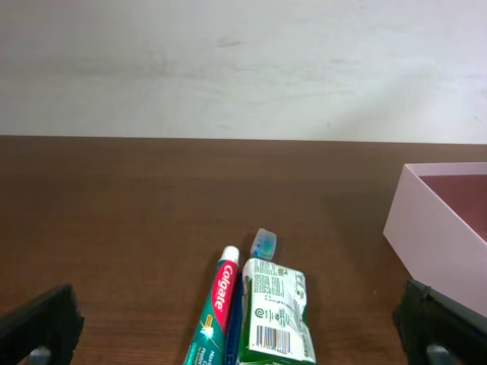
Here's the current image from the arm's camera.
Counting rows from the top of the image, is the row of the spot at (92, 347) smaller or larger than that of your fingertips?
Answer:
larger
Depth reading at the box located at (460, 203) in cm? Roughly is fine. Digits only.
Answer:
37
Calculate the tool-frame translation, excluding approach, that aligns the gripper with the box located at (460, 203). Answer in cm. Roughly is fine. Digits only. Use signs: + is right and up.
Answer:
(+25, -11)
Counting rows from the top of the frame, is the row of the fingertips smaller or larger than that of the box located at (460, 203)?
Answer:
larger
